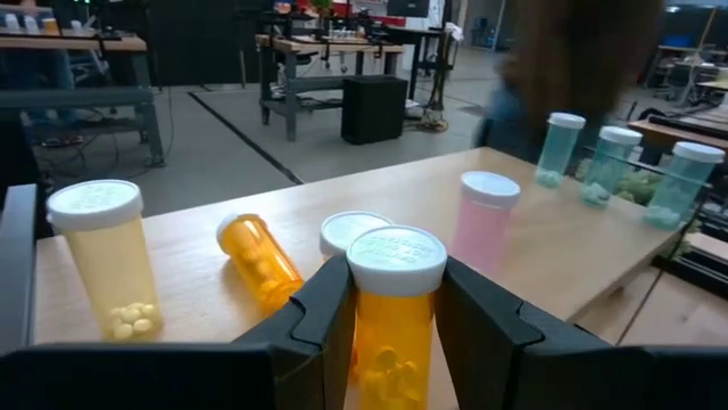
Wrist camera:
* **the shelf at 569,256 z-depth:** 0.7 feet.
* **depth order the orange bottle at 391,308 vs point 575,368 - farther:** The orange bottle at 391,308.
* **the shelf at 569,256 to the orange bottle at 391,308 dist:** 0.6 feet.
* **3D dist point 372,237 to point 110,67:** 9.9 feet.
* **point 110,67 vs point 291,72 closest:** Point 110,67.
